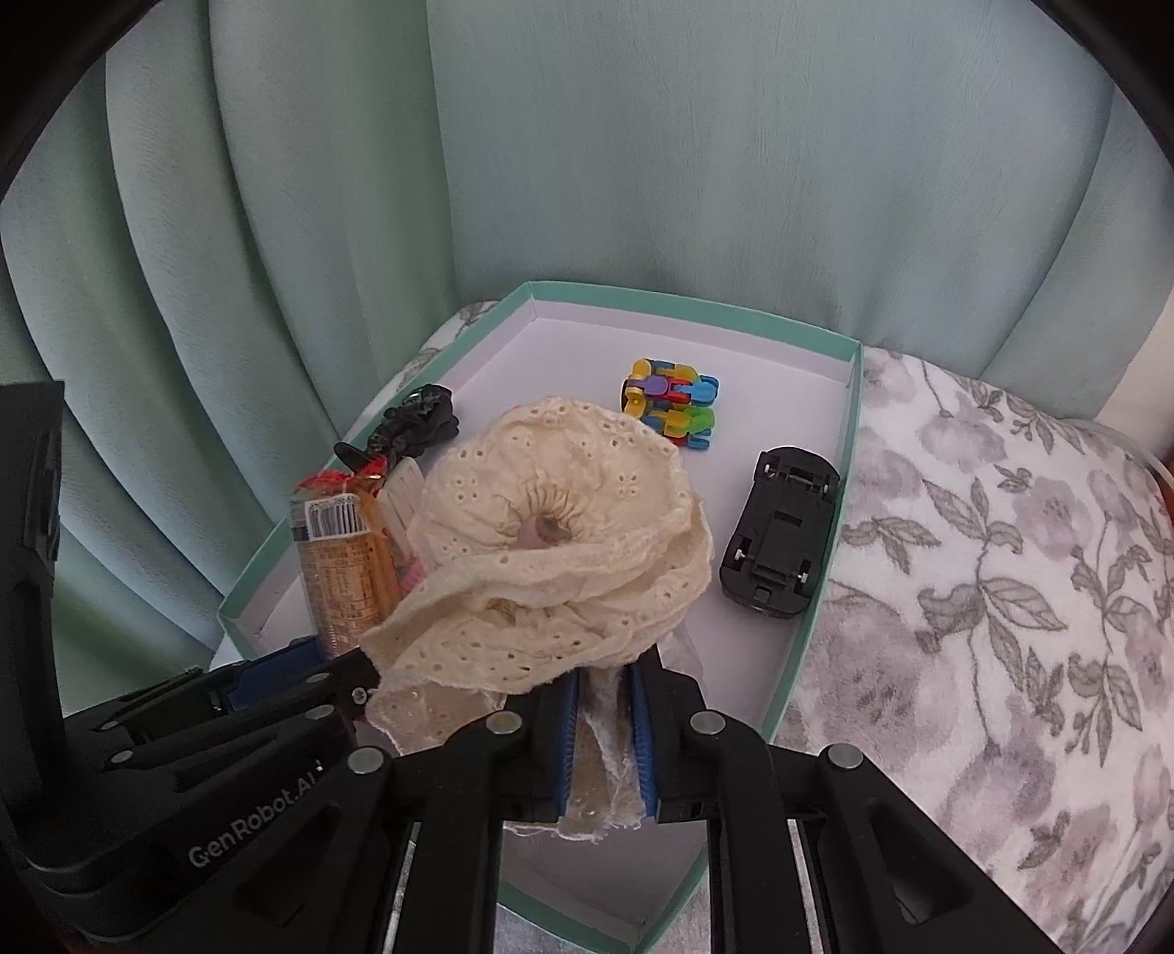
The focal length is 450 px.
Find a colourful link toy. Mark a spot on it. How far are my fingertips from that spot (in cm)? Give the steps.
Where the fingertips would meet: pixel (598, 640), depth ~ 12.9 cm
Colourful link toy: pixel (666, 395), depth ~ 18.9 cm
Forward = object depth - fingertip depth = 18.9 - 12.9 = 6.0 cm
Right of the fingertips ~ 3.0 cm
Down from the fingertips ~ -8.9 cm
Total distance = sqrt(forward**2 + right**2 + down**2) = sqrt(6.0**2 + 3.0**2 + (-8.9)**2) = 11.1 cm
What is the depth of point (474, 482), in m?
0.12
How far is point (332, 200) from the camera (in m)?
0.17
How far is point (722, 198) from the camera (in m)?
0.20
